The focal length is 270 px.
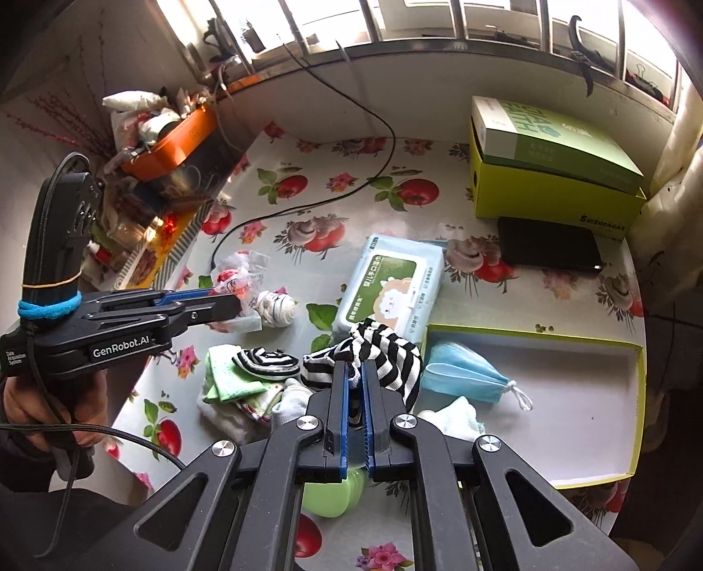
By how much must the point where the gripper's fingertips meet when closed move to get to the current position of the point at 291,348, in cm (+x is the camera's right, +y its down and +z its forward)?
(-7.6, 2.6, 20.1)

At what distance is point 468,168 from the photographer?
40.2 cm

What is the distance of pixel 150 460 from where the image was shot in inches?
11.77

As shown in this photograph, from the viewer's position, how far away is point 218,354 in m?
0.303

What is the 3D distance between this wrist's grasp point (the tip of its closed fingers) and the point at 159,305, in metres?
0.131

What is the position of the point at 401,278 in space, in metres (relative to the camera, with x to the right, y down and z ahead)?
(0.049, -0.020, 0.259)

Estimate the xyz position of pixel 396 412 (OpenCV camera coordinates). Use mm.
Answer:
(16, 39, 87)

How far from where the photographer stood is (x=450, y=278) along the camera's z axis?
12.47 inches

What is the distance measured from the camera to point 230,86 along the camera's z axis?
43.0 centimetres

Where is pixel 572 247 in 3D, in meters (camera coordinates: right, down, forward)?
(0.305, -0.070, 0.274)

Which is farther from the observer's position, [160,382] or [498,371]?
[160,382]

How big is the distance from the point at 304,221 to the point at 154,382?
1.298 feet

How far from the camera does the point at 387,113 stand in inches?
16.61

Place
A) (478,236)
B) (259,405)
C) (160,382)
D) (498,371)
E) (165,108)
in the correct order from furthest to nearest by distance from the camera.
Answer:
(165,108) → (160,382) → (478,236) → (259,405) → (498,371)

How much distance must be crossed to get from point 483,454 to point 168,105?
0.795m

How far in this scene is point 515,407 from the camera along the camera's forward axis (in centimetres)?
22.5

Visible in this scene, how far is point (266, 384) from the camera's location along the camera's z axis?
280 millimetres

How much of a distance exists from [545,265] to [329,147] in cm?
48.0

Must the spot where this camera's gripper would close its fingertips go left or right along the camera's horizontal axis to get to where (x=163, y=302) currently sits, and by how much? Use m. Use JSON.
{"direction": "left", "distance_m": 0.136}

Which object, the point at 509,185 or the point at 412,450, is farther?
the point at 509,185

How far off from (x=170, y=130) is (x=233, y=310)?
0.530 m

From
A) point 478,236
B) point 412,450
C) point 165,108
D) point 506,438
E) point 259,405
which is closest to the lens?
point 412,450

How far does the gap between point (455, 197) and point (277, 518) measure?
0.429 metres

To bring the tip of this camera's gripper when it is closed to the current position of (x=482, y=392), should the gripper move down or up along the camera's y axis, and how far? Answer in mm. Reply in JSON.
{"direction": "down", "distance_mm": 53}

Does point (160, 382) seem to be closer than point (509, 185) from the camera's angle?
No

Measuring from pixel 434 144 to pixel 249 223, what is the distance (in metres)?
0.386

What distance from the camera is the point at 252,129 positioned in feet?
1.744
